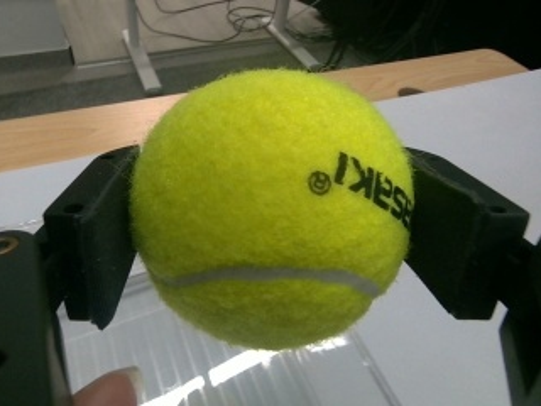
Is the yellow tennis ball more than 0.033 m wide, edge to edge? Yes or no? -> yes
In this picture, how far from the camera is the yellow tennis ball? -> 0.075 m
